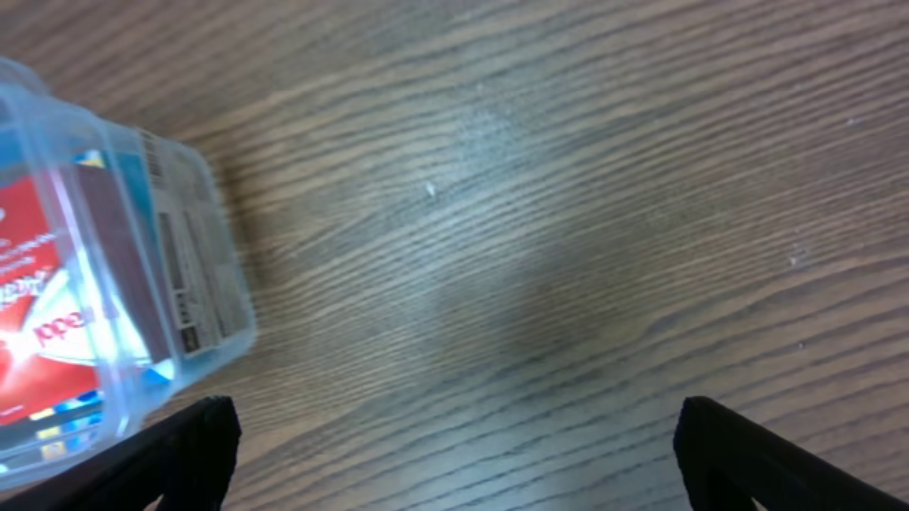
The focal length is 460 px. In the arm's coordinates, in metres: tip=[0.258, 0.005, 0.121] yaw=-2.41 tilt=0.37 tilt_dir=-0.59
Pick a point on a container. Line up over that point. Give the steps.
Container: pixel (128, 318)
Going straight down, the gripper lands at: (477, 305)
Offset right in the picture ≈ -0.117 m
Offset up in the picture ≈ 0.007 m (as if seen from straight overhead; perspective puts the point's pixel below the landing spot)
Picture right, in the arm's axes = (cos(yaw), sin(yaw)) = (cos(-2.41), sin(-2.41)) = (-0.744, -0.668)
Picture up, in the arm's axes = (-sin(yaw), cos(yaw)) = (0.668, -0.744)
Move = offset right × picture right + offset up × picture up = -0.117 × (-0.744, -0.668) + 0.007 × (0.668, -0.744) = (0.092, 0.073) m
New position = tip + move = (0.258, 0.005) + (0.092, 0.073) = (0.350, 0.078) m
Length of the move = √(0.092² + 0.073²) = 0.117 m
Already lined up (within 0.02 m)? 0.117 ≥ 0.02, so no
